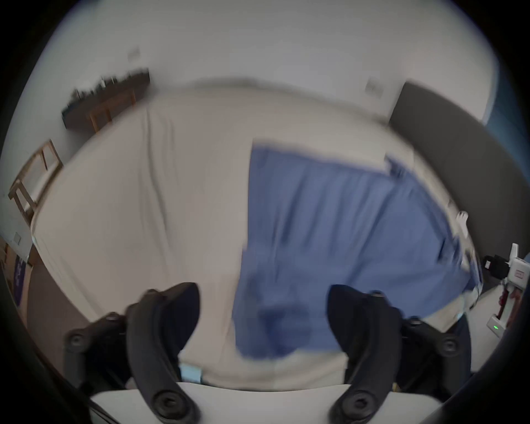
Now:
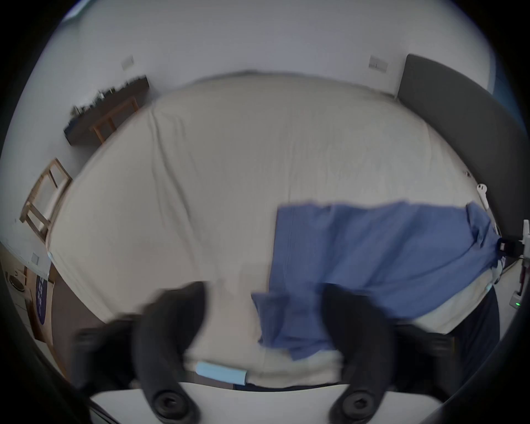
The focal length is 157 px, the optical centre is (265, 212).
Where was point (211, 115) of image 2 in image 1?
[202, 124]
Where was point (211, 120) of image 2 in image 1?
[200, 130]
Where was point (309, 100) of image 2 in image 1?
[298, 120]
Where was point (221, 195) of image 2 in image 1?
[198, 209]
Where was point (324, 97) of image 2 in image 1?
[314, 118]
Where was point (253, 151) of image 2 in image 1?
[234, 169]
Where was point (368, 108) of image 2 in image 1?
[355, 133]
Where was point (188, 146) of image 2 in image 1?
[175, 154]
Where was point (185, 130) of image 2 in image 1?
[175, 136]
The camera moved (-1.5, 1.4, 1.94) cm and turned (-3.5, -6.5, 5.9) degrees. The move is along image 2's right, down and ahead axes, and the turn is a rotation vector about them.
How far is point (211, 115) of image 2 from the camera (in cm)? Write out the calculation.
Match in image 1: (202, 124)
Lens distortion: too large to triangulate
Estimated depth ~ 40.3 cm
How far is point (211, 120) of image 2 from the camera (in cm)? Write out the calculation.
Match in image 1: (200, 130)
Lens distortion: too large to triangulate
Estimated depth ~ 37.8 cm
